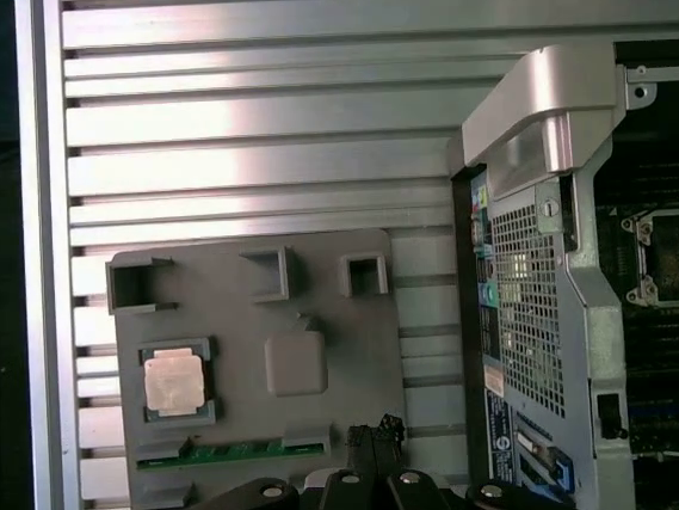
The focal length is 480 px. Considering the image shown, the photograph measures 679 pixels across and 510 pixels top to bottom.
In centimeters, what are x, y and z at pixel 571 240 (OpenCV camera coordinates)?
(11.1, -0.7, 22.4)

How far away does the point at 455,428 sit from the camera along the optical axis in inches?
14.66

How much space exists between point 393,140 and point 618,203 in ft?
0.593

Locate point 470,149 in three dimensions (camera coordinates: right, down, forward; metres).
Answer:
(0.086, -0.069, 0.311)

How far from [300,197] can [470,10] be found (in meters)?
0.208

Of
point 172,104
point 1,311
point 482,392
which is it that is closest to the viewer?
point 482,392

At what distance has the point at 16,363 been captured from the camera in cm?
118.1

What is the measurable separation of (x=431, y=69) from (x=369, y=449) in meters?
0.326

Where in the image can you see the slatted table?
(260, 123)

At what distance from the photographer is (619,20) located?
0.388 meters

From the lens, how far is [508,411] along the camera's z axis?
1.163ft

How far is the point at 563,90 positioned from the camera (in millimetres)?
212

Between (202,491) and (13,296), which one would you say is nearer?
(202,491)

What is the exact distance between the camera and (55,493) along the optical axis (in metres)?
0.368

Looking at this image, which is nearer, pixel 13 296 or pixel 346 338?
pixel 346 338

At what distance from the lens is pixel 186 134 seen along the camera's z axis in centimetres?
37.9

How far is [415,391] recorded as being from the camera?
0.373m

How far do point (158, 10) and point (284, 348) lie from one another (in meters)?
0.312
